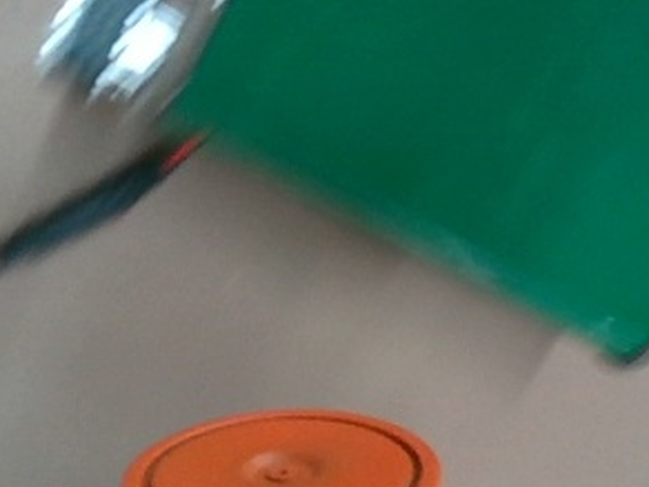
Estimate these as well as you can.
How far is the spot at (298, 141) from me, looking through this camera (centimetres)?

About 20.3 centimetres from the camera.

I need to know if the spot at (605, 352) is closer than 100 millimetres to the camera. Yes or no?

No.

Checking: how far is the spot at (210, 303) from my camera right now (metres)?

It's roughly 0.279 metres from the lens.

